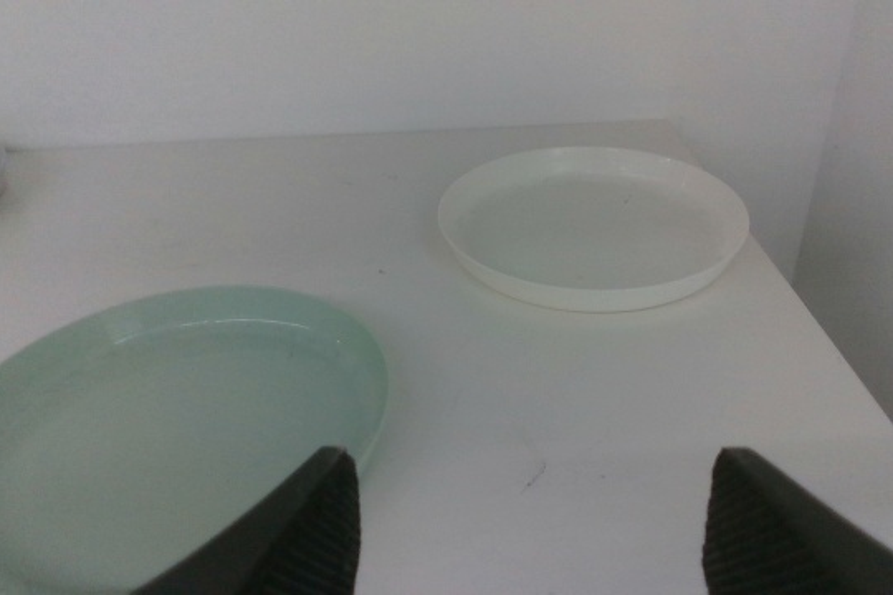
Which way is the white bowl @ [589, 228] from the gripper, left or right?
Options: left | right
right
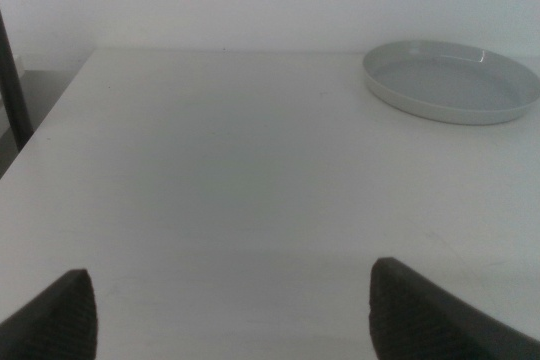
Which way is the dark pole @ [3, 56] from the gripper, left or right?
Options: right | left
left
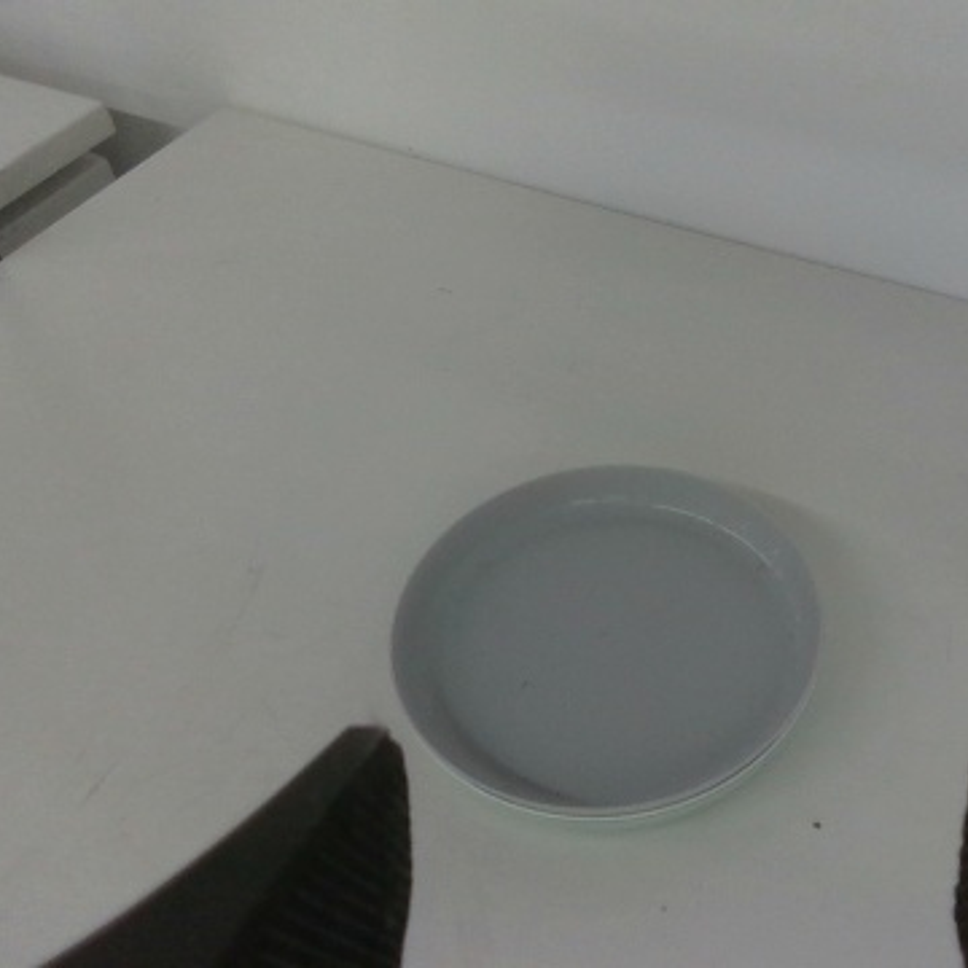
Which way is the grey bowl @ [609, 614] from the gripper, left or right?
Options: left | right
left
